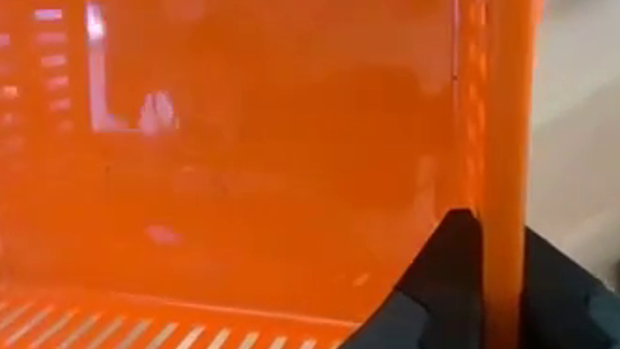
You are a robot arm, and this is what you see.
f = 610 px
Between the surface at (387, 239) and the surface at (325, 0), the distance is 81 millimeters.
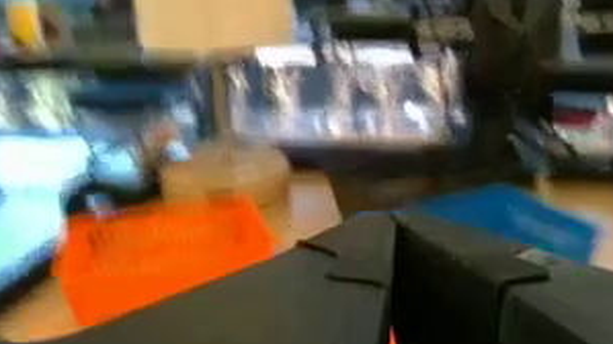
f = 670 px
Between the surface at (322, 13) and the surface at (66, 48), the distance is 1352 millimeters.
